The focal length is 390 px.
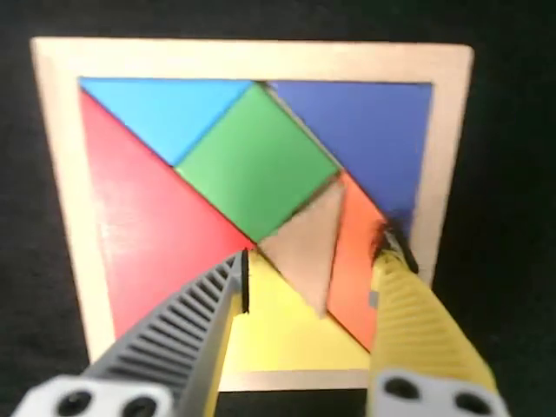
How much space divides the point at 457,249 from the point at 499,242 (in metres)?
0.014

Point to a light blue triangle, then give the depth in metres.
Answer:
(166, 108), 0.115 metres

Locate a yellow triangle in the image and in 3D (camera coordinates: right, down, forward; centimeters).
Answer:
[278,334], at (0.3, 4.6, 14.1)

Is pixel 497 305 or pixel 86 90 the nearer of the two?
pixel 86 90

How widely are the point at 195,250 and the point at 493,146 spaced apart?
99 mm

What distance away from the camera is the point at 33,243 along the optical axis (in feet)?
0.432

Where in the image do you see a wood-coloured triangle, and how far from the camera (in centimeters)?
[304,248], 13.0 centimeters

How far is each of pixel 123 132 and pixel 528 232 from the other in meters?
0.133

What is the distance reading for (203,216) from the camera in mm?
125

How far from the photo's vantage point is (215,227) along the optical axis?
127 mm

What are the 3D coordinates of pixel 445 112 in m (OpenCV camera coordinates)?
(0.051, -0.026, 0.114)

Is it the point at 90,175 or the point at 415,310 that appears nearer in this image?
the point at 415,310

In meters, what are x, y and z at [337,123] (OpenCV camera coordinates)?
(0.020, -0.023, 0.116)

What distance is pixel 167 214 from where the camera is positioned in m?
0.125

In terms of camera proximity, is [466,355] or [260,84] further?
[260,84]

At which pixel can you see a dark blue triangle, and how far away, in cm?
(373, 130), 11.7 cm

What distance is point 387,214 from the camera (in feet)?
0.412

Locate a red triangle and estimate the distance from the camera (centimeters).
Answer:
(148, 226), 12.6 centimeters

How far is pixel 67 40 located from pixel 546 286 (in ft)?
0.567

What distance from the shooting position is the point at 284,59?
0.109m

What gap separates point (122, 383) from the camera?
7.3 cm

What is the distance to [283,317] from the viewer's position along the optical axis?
0.138 meters

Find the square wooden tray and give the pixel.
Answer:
[261, 59]
